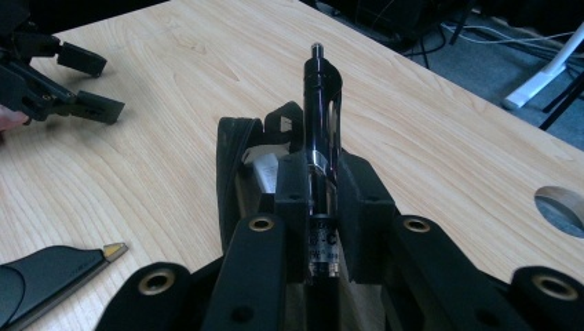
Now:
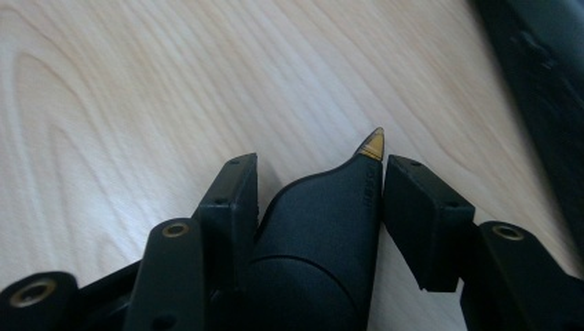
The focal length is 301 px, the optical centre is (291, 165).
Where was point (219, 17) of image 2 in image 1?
[78, 221]
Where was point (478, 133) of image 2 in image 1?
hidden
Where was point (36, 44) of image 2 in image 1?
out of view
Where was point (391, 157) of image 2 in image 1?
on the gripper
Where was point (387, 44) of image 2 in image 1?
[181, 222]
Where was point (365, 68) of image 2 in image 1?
[163, 240]
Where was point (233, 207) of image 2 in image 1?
on the gripper
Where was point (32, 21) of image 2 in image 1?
out of view
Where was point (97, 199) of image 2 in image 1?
out of view
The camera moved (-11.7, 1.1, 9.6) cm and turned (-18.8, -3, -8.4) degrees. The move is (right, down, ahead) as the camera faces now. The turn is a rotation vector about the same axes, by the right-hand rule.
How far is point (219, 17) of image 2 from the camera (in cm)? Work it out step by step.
In image 1: (78, 221)
Lens distortion: small
Without the rotation = (78, 221) rotated by (18.8, 3, 8.4) degrees = (100, 91)
Parallax in x = 100 − 219 = -119 px
Pixels from centre = 100 − 291 = -191 px
Depth = (focal length × move right − pixels from centre × move ahead) ÷ parallax = (301 × (-11.7) − (-191) × 9.6) ÷ (-119) = (-3521.7 − (-1833.6)) ÷ (-119) = -1688.1 ÷ (-119) = 14.2 cm
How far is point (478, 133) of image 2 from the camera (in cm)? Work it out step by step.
In image 1: hidden, so can't triangulate
Estimated depth ≈ 12.5 cm
